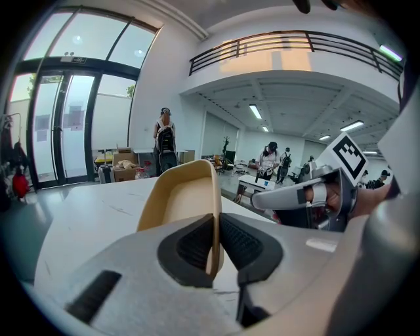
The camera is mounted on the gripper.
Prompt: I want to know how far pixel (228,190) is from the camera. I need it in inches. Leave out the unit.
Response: 110.7

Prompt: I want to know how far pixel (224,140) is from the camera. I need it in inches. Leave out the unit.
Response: 194.3

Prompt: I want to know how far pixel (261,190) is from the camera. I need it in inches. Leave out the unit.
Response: 60.2

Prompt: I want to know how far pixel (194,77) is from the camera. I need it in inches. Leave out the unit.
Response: 84.5

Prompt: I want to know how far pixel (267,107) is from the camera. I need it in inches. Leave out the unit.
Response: 118.7

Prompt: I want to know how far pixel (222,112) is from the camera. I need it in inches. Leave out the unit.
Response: 165.5

